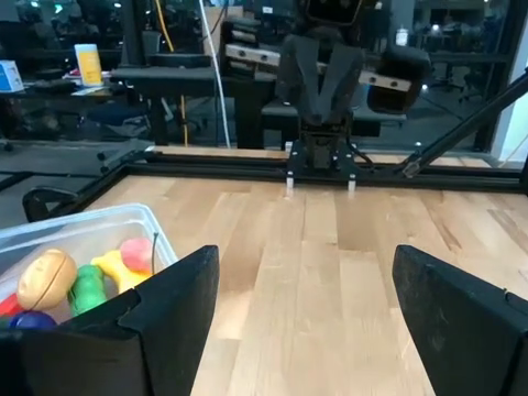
> Give me the in-plane correction for aiming the gripper at the red pepper at <7, 308>.
Correction is 9.2in left and 5.0in down.
> if the hand moves 3in straight ahead, does it still fall short of the red pepper at <7, 308>
True or false?
True.
